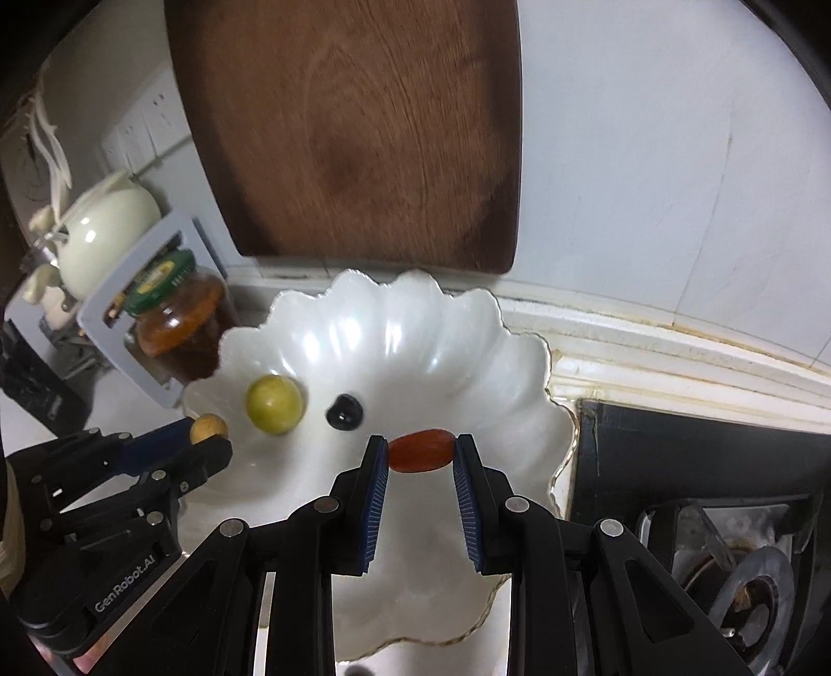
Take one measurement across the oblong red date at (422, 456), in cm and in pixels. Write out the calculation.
Actual span ≈ 1.6 cm
Endpoints: (419, 431), (424, 472)
Span in pixels = √((424 - 419)² + (472 - 431)²) = 41 px
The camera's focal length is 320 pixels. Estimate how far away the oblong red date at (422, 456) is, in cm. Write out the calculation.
Distance from the camera = focal length · actual span / span in pixels = 320 · 1.6 / 41 = 12.5 cm
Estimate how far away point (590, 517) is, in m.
0.183
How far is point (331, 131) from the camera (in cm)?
16.4
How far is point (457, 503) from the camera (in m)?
0.201
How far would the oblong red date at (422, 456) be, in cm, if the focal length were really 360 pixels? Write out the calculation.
Distance from the camera = focal length · actual span / span in pixels = 360 · 1.6 / 41 = 14.0 cm
